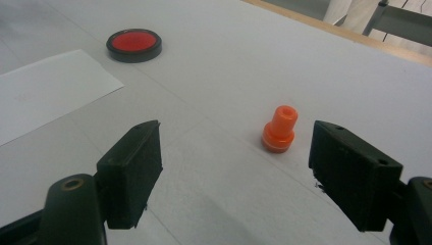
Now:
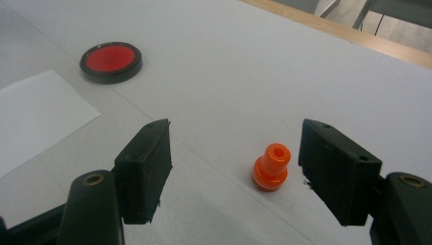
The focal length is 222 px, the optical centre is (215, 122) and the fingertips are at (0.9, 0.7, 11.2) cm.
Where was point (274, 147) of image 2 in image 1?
[283, 108]
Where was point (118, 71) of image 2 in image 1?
[141, 52]
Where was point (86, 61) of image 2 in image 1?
[112, 42]
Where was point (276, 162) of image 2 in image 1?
[285, 120]
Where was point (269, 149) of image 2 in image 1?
[278, 110]
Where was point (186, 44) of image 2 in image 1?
[203, 35]
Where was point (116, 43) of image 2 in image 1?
[140, 30]
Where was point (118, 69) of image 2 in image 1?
[141, 50]
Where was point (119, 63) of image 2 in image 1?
[142, 45]
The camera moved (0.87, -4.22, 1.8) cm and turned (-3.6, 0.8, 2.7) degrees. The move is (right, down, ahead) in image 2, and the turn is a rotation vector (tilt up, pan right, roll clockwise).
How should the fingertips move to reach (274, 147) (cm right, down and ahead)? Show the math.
Match in image 1: (283, 108)
Lens distortion: small
Corrected for the turn = (283, 108) rotated by (3.6, -0.8, -2.7) degrees = (279, 91)
Shift in y = 91 − 147 = -56 px
Pixels from centre = 91 − 122 = -31 px
Depth = (focal length × move down − pixels from centre × move ahead) ÷ shift = (222 × (-4.22) − (-31) × 1.8) ÷ (-56) = (-936.84 − (-55.8)) ÷ (-56) = -881.04 ÷ (-56) = 15.7 cm
Right of the camera = (x − centre x) × depth ÷ focal length = (274 − 215) × 15.7 ÷ 222 = 4.2 cm
Down from the camera = (y − centre y) × depth ÷ focal length = (147 − 122) × 15.7 ÷ 222 = 1.8 cm
Offset = (right, down, depth) − fingertips = (4.2, 1.8, 15.7) − (0.9, 0.7, 11.2) = (3.3, 1.1, 4.5) cm
Would the fingertips close on that exact spot? no
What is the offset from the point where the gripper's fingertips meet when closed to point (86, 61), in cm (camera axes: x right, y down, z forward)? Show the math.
Match in image 1: (112, 42)
Lens distortion: small
Corrected for the turn = (112, 42) rotated by (3.6, -0.8, -2.7) degrees = (101, 30)
Shift in y = 30 − 61 = -31 px
Pixels from centre = 30 − 122 = -92 px
Depth = (focal length × move down − pixels from centre × move ahead) ÷ shift = (222 × (-4.22) − (-92) × 1.8) ÷ (-31) = (-936.84 − (-165.6)) ÷ (-31) = -771.24 ÷ (-31) = 24.9 cm
Right of the camera ≈ -14.7 cm
Down from the camera ≈ -6.8 cm
Offset = (right, down, depth) − fingertips = (-14.7, -6.8, 24.9) − (0.9, 0.7, 11.2) = (-15.6, -7.5, 13.7) cm
Would the fingertips close on that exact spot? no
